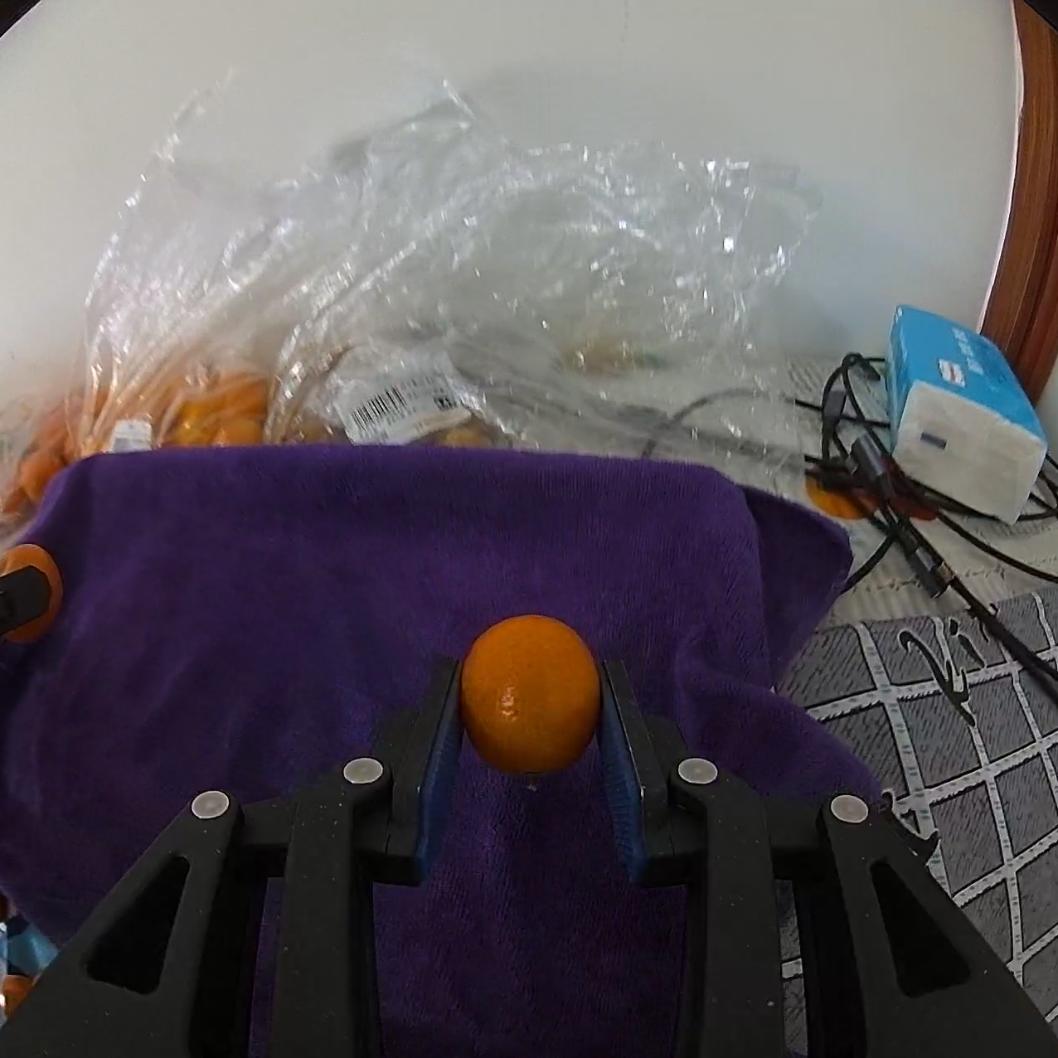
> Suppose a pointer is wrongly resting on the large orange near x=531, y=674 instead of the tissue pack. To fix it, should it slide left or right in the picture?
right
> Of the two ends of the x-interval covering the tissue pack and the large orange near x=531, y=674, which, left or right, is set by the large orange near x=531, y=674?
left
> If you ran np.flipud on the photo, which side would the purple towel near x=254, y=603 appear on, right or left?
left
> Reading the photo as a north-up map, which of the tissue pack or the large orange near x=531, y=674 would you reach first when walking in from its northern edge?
the tissue pack
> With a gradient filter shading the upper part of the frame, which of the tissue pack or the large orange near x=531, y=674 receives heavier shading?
the tissue pack
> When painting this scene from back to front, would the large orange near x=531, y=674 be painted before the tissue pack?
no
